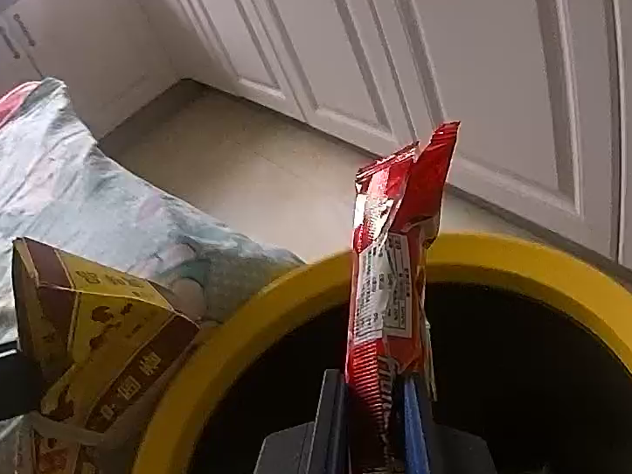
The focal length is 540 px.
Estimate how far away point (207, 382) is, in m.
0.279
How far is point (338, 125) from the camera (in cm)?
112.9
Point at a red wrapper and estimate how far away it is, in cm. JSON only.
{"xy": [403, 186], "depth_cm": 14.6}
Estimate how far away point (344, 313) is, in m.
0.311
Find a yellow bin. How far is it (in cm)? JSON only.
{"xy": [578, 384], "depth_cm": 26.5}
